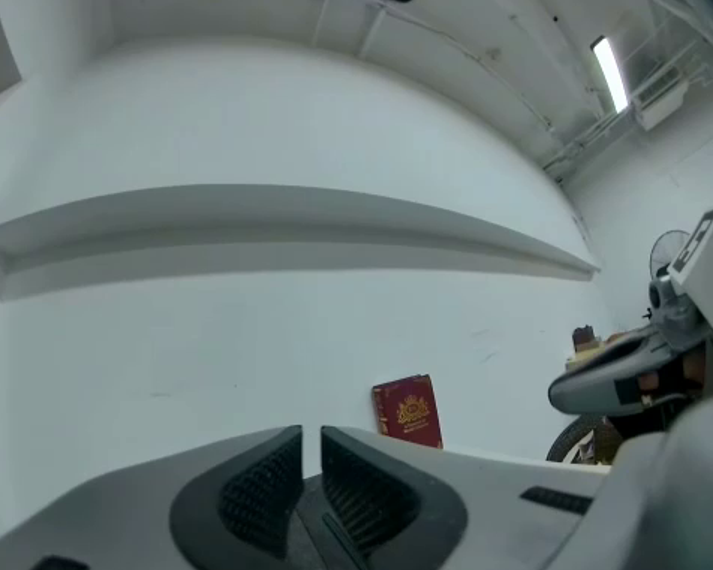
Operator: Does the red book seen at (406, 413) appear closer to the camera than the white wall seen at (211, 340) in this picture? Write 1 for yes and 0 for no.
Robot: 0
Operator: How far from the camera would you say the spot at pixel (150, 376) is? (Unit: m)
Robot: 0.352 m
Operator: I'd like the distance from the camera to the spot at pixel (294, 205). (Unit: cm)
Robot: 60.3 cm
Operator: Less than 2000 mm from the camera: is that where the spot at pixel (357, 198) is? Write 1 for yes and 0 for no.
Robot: 1
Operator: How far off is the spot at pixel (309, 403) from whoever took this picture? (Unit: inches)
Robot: 19.5 in
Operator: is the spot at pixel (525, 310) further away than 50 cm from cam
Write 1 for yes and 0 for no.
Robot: 1
